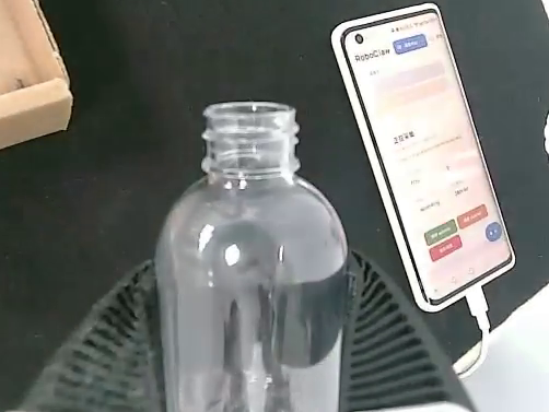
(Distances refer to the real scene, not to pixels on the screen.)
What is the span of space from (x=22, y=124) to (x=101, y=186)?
0.152ft

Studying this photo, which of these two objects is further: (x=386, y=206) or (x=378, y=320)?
(x=386, y=206)

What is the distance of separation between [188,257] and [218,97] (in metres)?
0.140

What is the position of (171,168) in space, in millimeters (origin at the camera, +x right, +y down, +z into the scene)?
(-47, -17, 225)

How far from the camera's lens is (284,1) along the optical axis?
0.251m

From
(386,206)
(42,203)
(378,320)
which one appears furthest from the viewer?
(386,206)

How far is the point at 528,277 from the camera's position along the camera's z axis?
0.996ft

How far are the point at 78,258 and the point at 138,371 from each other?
127mm

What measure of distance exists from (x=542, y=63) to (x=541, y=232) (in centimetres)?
10.9

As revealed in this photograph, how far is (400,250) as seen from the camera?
26.7cm

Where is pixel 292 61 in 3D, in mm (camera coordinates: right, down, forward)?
(9, -73, 251)

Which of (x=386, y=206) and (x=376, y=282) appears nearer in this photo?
(x=376, y=282)

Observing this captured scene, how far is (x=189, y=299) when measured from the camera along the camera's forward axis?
4.37 inches

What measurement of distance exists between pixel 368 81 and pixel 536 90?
12.9 centimetres

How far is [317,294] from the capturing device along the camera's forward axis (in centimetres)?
11.1

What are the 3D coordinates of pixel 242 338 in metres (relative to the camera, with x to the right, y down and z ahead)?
(-0.007, 0.030, 0.111)

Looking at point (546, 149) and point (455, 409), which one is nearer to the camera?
point (455, 409)

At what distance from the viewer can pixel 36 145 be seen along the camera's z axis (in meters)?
0.205

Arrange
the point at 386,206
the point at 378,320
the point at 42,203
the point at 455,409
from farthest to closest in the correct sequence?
the point at 386,206 → the point at 42,203 → the point at 378,320 → the point at 455,409

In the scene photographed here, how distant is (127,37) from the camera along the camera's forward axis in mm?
222

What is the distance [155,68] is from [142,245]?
80 mm

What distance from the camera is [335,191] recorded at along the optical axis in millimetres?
256

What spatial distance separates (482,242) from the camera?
11.26 inches
